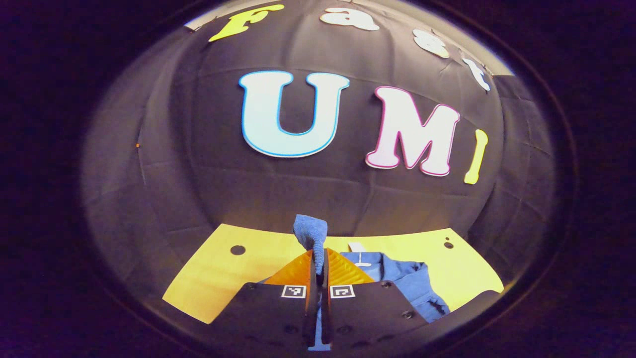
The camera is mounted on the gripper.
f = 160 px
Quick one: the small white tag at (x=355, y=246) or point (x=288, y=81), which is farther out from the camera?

the small white tag at (x=355, y=246)

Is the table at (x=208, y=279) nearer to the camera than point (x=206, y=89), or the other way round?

the table at (x=208, y=279)

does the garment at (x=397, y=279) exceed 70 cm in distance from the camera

no

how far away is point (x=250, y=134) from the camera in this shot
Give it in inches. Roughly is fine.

17 in

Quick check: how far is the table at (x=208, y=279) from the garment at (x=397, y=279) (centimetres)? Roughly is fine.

54 cm

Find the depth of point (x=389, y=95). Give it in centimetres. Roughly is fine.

39 cm

